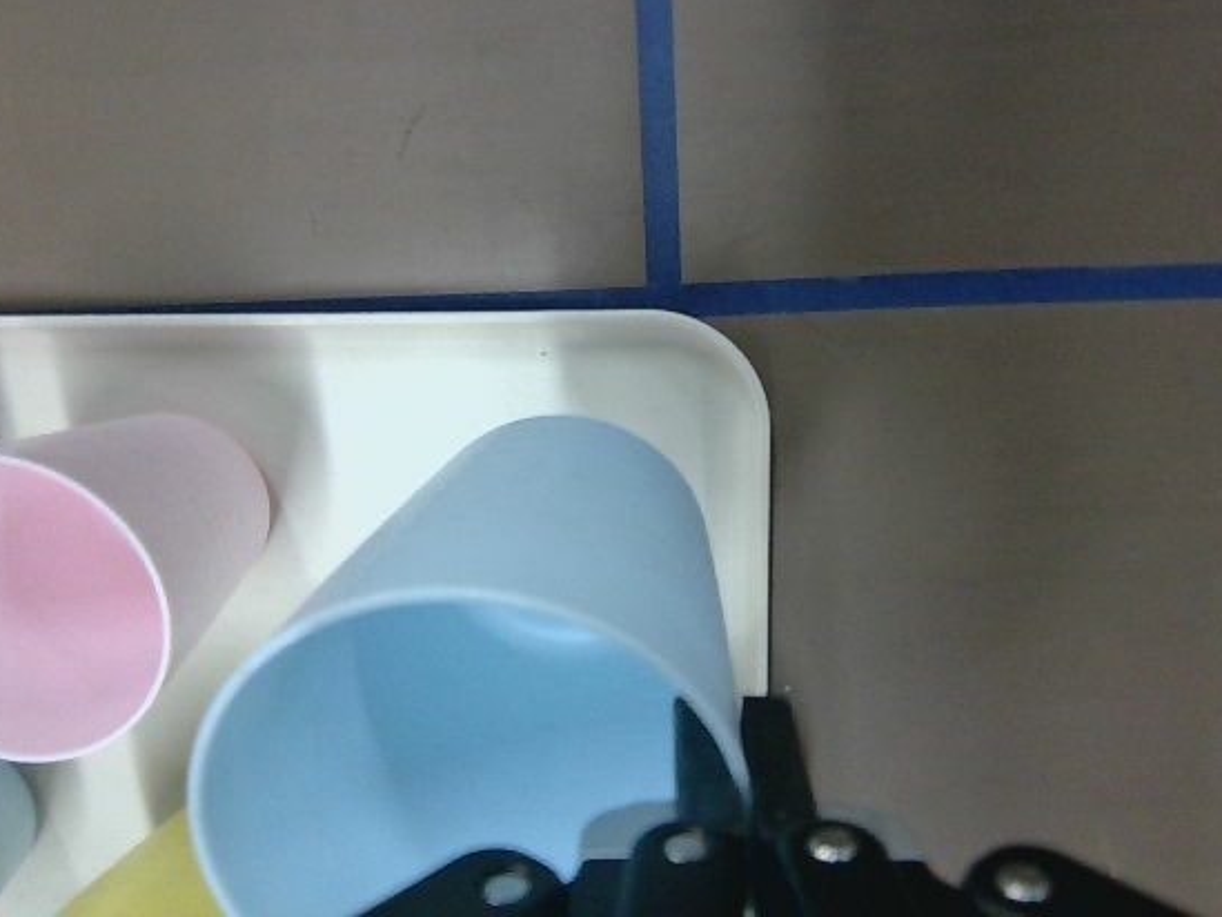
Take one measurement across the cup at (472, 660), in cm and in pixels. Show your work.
Actual size ≈ 8.0 cm
Endpoints: (210, 708), (720, 615)
Size in pixels = √((720 - 210)² + (708 - 615)²) = 518 px
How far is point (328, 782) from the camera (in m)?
0.181
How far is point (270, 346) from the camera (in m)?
0.302
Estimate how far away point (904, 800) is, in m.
0.331
